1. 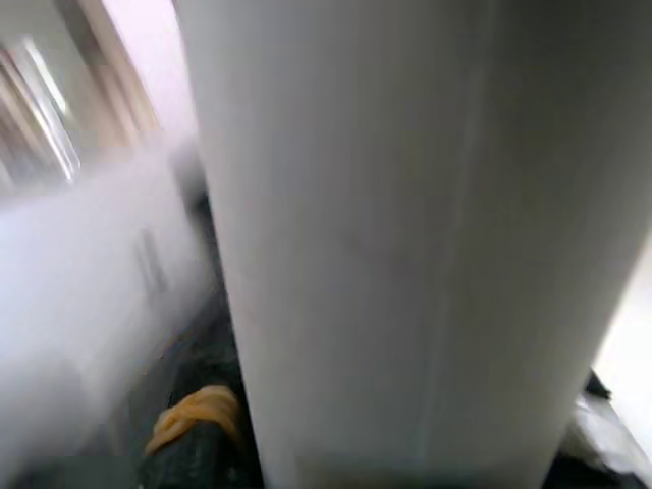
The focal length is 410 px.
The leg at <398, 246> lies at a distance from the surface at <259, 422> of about 4 centimeters.
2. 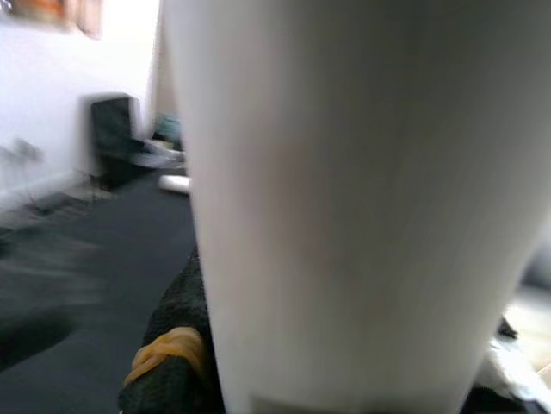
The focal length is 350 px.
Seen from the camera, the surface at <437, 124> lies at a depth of 4 centimeters.
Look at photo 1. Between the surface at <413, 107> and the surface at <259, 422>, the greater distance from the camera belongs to the surface at <259, 422>.
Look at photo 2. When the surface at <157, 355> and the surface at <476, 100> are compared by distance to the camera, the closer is the surface at <476, 100>.
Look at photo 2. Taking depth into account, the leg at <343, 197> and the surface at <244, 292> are 2 centimeters apart.
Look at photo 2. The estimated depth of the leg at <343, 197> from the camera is 5 centimeters.
